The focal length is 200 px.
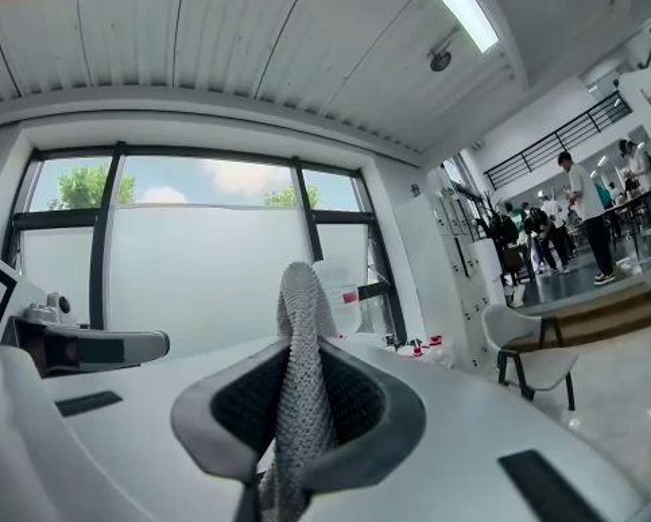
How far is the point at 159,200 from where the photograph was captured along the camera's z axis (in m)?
1.257

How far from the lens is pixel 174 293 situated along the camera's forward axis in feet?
3.930

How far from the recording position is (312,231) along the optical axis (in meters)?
1.882

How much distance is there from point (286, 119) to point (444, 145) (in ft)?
7.936

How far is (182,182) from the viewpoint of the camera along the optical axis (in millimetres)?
1385

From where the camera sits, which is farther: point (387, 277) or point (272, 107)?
point (387, 277)

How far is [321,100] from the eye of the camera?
1648mm

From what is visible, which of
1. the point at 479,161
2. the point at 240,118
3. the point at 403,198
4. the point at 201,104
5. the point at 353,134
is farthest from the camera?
the point at 479,161

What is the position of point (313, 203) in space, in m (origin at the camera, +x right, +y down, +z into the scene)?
(-0.126, -0.615, 2.102)

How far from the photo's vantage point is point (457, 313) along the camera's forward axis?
1.684m

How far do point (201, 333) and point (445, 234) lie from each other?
2221 mm

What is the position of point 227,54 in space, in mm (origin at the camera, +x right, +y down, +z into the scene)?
(-704, -1520, 960)

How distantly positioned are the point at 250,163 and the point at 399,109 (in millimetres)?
1824

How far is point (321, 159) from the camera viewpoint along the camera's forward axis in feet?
7.129

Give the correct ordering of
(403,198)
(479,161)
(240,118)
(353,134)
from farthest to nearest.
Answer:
(479,161), (403,198), (353,134), (240,118)

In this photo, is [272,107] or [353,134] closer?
[272,107]

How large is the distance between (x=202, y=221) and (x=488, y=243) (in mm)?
3208

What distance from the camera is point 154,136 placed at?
117.6 centimetres

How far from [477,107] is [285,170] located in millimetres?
2725

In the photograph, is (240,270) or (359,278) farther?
(359,278)

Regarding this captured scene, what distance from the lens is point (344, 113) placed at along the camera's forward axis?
188.6 cm

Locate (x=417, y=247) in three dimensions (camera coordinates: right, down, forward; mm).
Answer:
(926, -123, 1985)

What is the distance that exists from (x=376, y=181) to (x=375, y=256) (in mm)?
904
